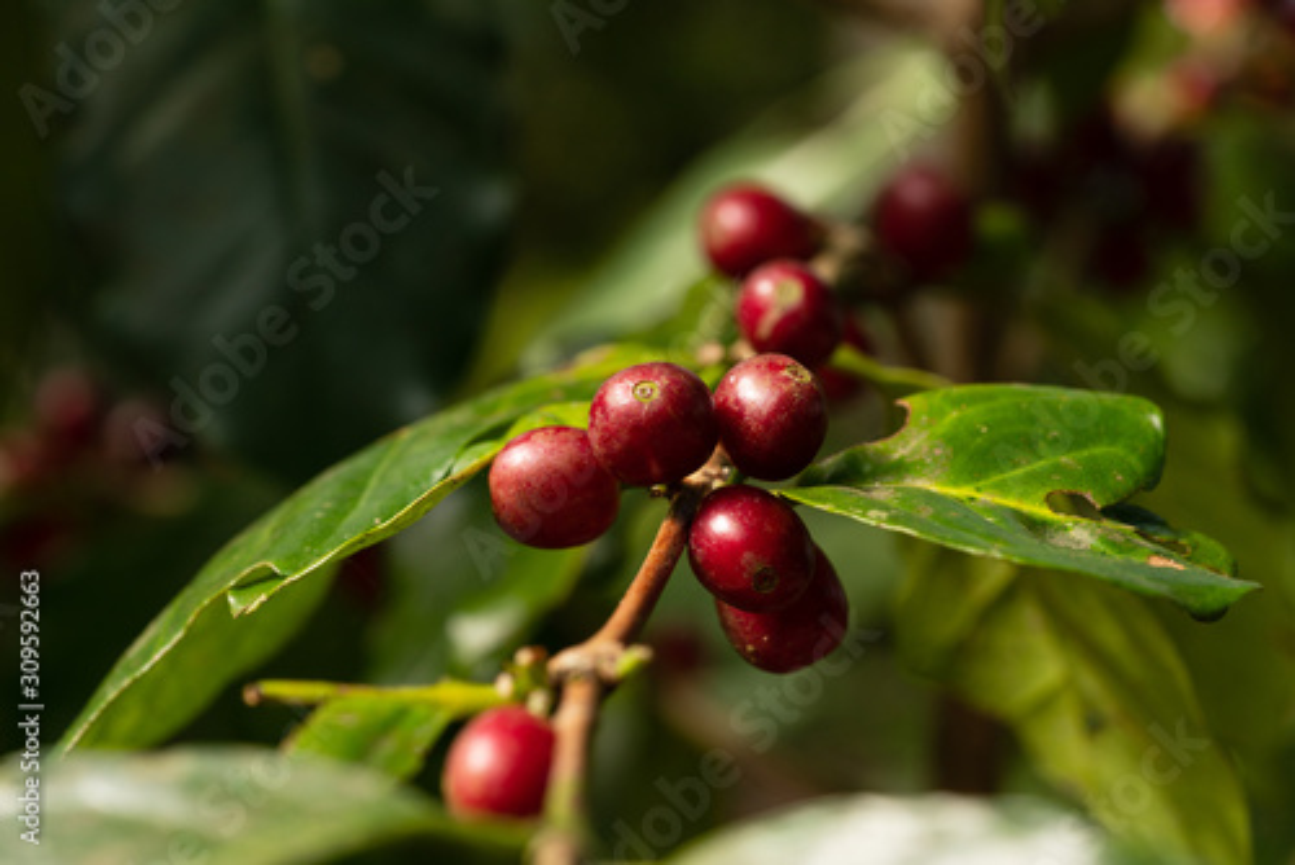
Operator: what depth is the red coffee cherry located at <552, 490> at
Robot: about 9 inches
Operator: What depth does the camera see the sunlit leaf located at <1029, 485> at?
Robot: about 9 inches
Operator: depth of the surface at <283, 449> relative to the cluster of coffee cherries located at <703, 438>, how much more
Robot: about 4 inches
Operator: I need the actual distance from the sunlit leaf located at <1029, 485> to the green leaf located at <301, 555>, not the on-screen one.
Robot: about 3 inches
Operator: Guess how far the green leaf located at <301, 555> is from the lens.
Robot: about 9 inches
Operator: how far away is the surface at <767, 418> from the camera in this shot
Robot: about 9 inches
